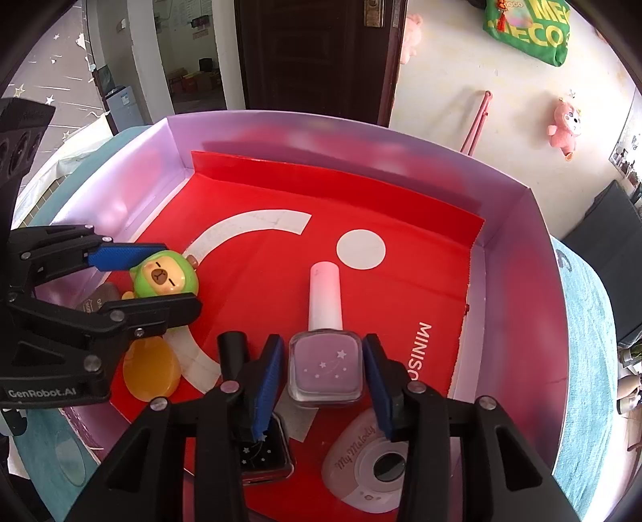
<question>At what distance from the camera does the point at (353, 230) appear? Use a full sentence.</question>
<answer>The point at (353, 230) is at a depth of 164 mm.</answer>
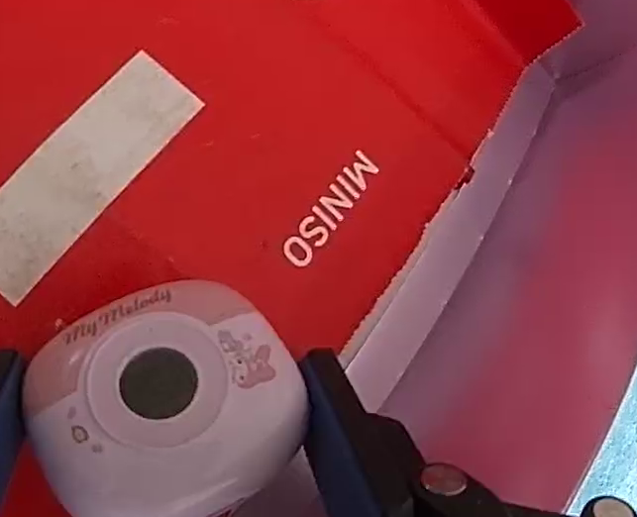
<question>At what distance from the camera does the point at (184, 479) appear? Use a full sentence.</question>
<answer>The point at (184, 479) is at a depth of 91 mm.</answer>
